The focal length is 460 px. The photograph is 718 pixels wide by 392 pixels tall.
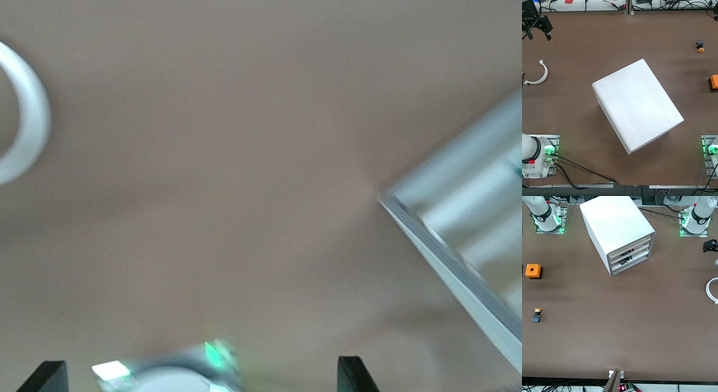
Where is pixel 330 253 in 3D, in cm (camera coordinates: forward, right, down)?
(61.4, 9.1, 7.6)

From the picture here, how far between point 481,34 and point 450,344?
0.47m

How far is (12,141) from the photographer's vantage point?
47.2 cm

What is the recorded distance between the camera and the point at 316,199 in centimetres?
57.3

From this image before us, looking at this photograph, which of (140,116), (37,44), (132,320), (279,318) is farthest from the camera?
(279,318)

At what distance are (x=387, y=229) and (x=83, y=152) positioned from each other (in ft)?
1.29

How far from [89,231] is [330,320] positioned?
36.1cm

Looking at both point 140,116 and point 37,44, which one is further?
point 140,116

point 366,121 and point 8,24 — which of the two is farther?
point 366,121

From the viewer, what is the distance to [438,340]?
0.73m

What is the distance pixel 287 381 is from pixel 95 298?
1.070 ft

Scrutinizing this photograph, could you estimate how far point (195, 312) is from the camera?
0.62m

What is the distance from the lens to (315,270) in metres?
0.62

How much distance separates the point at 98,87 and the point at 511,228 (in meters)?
0.43

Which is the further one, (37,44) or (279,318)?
(279,318)

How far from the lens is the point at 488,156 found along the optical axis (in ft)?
1.82

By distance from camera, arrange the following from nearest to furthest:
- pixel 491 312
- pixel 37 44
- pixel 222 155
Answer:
pixel 491 312
pixel 37 44
pixel 222 155

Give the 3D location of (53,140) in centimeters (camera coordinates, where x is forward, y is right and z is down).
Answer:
(47.9, -22.3, -6.1)

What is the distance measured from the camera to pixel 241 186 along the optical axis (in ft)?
1.79

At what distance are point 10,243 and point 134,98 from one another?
23.3 cm

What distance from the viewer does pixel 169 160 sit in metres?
0.52

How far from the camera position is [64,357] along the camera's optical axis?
611mm

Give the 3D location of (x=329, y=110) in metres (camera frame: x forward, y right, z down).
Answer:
(0.525, 0.076, -0.097)
